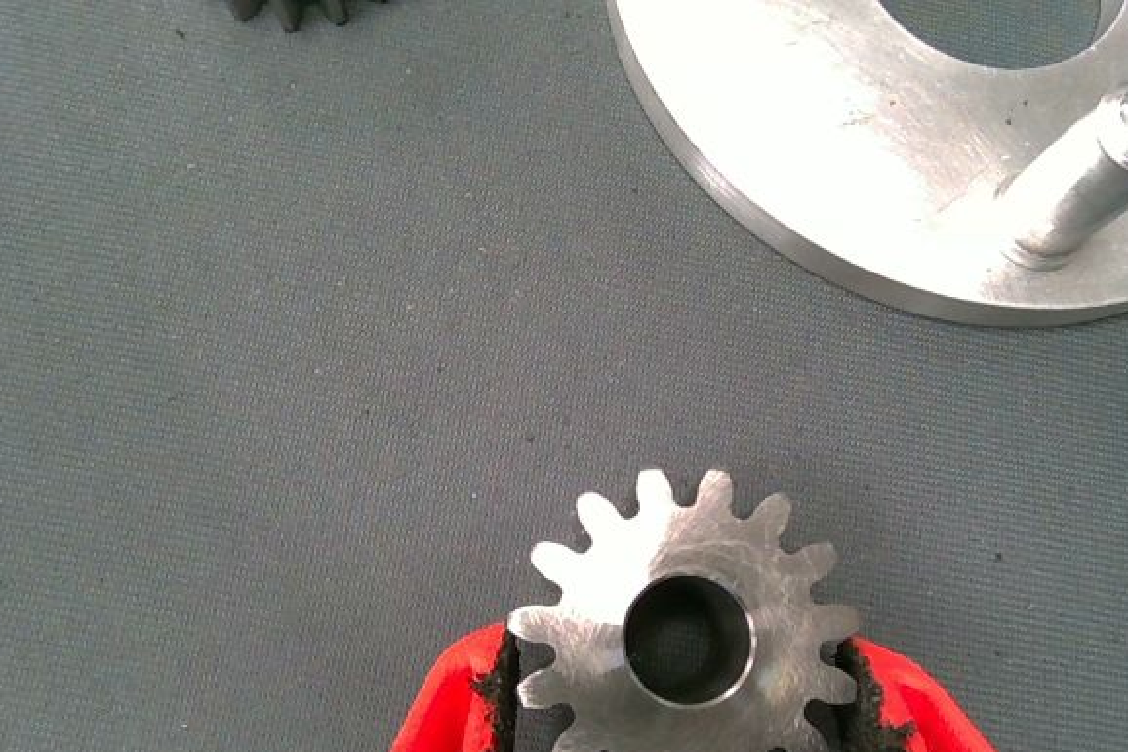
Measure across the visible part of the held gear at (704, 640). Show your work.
True size ≈ 3.8 cm
Endpoints: (525, 704), (814, 602)
Apparent size = √((814 − 525)² + (704 − 602)²) = 306 px
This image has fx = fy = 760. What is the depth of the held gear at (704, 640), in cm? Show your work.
Distance = focal length × true size / apparent size = 760 × 3.8 / 306 = 9.4 cm
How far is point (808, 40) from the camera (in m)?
0.123
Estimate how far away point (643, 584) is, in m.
0.094
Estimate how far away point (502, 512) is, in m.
0.112
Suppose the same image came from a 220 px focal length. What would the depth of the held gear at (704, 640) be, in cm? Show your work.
Distance = focal length × true size / apparent size = 220 × 3.8 / 306 = 2.7 cm
